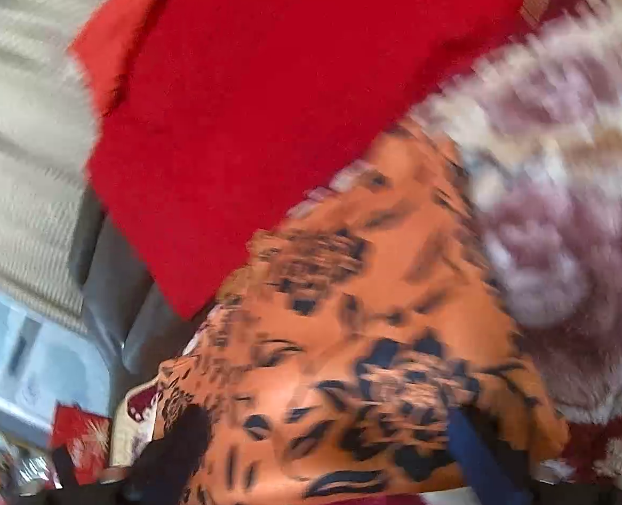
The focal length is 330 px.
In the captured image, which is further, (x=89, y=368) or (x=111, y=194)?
(x=89, y=368)

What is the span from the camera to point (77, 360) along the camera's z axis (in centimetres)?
111.1

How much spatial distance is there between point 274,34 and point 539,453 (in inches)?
21.24

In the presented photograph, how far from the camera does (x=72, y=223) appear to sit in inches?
36.49

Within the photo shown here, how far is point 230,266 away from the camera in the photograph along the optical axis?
53.6 centimetres

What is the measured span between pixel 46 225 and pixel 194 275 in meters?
0.825

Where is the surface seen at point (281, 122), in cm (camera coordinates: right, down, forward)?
(-4.2, -18.3, 43.7)

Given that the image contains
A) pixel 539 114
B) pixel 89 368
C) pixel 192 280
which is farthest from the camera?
pixel 89 368

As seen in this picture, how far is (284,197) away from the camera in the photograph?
0.471m

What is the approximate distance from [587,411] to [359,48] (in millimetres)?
429

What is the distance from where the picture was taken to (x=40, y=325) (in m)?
1.076

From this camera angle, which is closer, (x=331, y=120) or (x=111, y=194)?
(x=331, y=120)

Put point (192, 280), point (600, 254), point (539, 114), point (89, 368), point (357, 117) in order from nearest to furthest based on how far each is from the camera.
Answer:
point (600, 254) < point (539, 114) < point (357, 117) < point (192, 280) < point (89, 368)

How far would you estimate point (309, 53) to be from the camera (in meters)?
0.393

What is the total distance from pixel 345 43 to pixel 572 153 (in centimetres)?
31.7

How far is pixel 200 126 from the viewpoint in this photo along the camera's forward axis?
1.669ft

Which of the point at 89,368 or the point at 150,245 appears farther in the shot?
the point at 89,368

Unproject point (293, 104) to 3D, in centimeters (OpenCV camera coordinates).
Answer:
(-2.5, -20.5, 42.1)

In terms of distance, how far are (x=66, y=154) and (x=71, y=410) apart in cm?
78.2

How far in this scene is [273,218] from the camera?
1.599ft

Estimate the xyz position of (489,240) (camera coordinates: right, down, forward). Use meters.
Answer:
(0.111, -0.011, 0.185)

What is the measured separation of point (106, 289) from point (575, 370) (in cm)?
107.2

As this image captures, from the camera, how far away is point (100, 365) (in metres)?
1.156
